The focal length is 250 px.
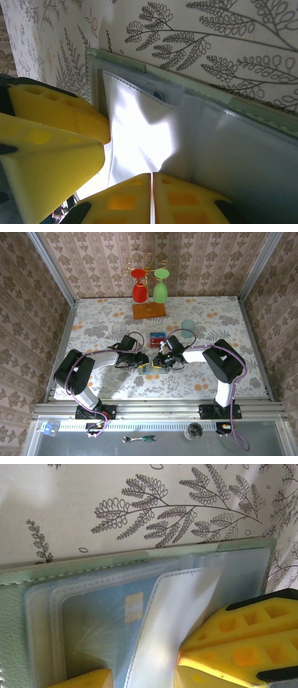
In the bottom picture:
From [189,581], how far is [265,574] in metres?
0.077

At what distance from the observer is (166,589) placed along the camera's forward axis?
10.7cm

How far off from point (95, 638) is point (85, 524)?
1.56 inches

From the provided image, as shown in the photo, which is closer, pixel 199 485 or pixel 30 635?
pixel 30 635

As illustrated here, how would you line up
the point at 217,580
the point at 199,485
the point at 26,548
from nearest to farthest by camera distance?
the point at 26,548 < the point at 199,485 < the point at 217,580

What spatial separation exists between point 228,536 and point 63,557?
9.0 cm

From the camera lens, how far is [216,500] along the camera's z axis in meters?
0.118

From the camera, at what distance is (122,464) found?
8.1 centimetres

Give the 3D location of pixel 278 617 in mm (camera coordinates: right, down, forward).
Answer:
(60, 19, 118)

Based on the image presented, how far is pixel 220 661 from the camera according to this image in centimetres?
10.6

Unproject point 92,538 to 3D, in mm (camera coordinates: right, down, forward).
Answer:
(-18, -12, 81)

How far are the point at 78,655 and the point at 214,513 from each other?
0.086 meters

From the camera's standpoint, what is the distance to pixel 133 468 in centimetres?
8.4

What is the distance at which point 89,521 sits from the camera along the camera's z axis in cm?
7.9

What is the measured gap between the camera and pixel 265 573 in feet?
0.548

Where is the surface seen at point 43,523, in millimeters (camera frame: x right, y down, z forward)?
(-29, -15, 70)

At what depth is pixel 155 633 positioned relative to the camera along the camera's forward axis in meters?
0.110

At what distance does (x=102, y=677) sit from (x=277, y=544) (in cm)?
15.1

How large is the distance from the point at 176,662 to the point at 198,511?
2.87 inches

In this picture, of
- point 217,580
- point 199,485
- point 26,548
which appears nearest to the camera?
point 26,548

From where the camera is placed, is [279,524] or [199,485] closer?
[199,485]

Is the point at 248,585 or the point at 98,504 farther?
the point at 248,585

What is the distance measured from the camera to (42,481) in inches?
2.63
